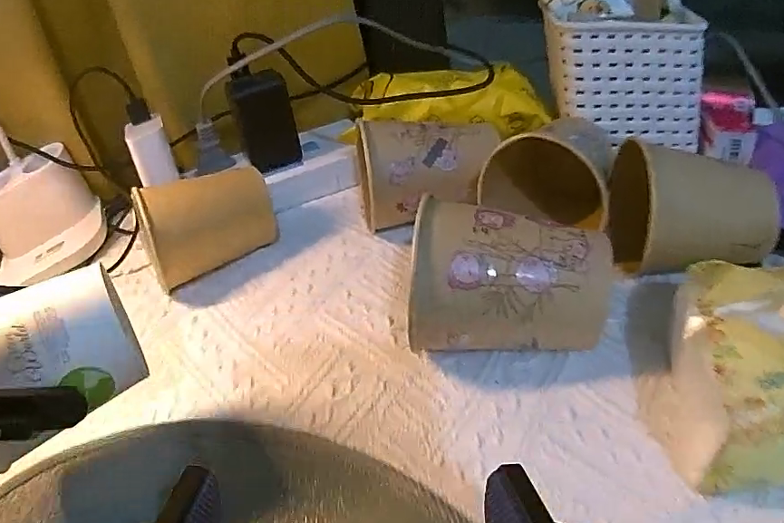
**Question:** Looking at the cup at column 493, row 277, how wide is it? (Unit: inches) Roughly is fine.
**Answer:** 2

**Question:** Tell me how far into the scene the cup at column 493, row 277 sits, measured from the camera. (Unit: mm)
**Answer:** 216

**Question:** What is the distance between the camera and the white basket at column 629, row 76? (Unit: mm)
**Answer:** 285

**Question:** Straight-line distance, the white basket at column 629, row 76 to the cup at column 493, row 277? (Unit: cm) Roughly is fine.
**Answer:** 19

